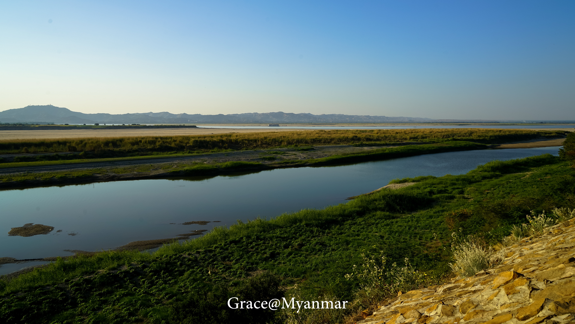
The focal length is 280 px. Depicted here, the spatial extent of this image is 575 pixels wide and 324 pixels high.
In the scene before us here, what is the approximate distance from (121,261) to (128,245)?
3.29 meters

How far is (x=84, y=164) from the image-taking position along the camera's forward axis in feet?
96.4

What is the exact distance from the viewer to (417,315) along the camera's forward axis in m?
3.78

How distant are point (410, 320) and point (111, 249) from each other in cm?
1219

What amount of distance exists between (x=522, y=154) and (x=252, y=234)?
4534cm

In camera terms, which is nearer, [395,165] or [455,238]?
[455,238]

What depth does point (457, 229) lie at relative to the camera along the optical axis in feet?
33.1

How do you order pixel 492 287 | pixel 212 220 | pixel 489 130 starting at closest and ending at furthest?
1. pixel 492 287
2. pixel 212 220
3. pixel 489 130

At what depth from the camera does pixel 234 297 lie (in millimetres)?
5734

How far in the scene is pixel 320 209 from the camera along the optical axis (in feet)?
49.5

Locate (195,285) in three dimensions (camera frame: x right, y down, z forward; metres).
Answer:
(-2.50, 3.36, 7.77)

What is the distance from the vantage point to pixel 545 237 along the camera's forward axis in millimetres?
6027

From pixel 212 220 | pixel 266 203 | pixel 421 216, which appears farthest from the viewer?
pixel 266 203

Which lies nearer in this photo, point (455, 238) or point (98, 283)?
point (98, 283)

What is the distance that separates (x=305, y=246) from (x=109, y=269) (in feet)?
20.4

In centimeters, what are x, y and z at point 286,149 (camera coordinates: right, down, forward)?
(-17, -187, 4303)

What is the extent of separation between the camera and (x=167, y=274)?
8.44m

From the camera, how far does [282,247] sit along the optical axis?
1027 cm

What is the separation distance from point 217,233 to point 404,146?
4172 centimetres

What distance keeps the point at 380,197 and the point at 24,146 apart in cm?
4462

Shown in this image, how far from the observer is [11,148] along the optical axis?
116 feet

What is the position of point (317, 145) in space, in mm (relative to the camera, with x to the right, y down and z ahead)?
(5237, -3000, 50312)
